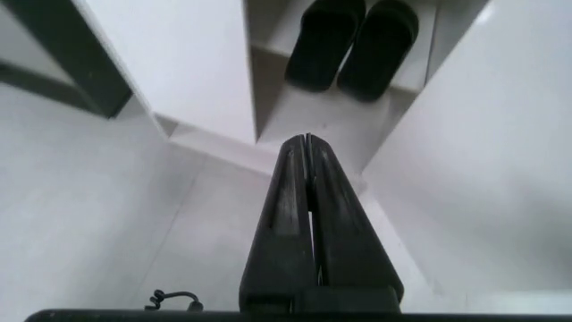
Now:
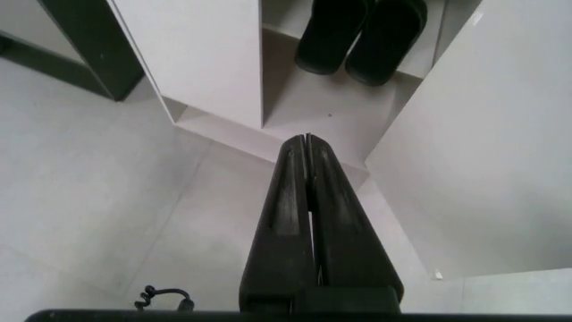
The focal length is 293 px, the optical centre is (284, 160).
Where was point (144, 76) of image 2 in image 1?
[133, 94]
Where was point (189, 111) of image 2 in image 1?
[182, 127]
